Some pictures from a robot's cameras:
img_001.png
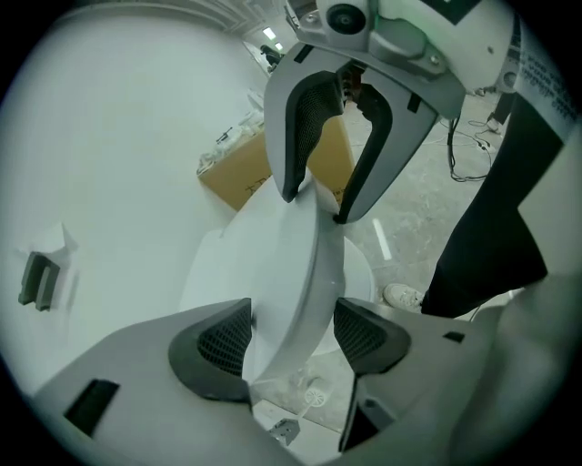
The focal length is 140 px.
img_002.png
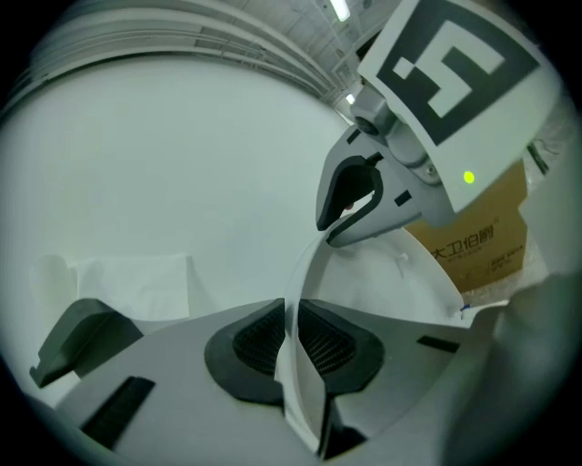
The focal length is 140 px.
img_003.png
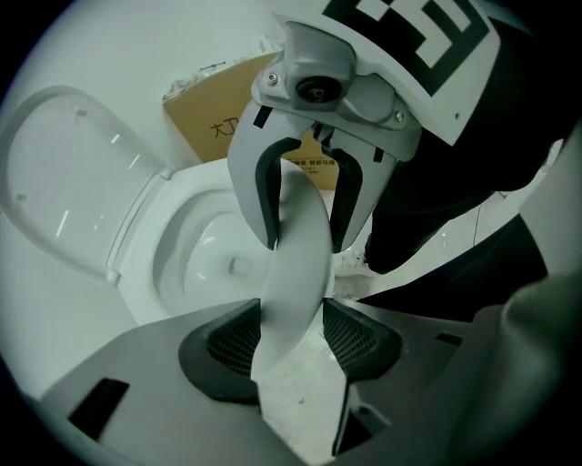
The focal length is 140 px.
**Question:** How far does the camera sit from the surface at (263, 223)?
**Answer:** 12.1 centimeters from the camera.

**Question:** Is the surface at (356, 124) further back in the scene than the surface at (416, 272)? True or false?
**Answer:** false

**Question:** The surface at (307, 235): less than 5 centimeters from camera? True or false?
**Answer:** false

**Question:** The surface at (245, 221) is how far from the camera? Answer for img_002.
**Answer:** About 29.3 centimeters from the camera.

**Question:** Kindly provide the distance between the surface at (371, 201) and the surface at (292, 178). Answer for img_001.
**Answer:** 5.7 centimeters

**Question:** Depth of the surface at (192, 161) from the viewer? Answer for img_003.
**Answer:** 63.9 centimeters from the camera.

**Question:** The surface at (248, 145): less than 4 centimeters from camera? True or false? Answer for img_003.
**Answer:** false

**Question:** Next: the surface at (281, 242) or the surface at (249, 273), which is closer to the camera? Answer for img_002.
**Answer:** The surface at (249, 273).

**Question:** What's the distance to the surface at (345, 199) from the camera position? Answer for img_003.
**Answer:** It's roughly 11.3 centimeters from the lens.

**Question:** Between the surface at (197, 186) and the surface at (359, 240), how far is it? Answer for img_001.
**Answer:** It's about 101.0 centimeters.

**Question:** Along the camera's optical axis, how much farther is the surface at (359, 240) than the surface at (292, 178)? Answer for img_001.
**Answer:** 64.8 centimeters behind.

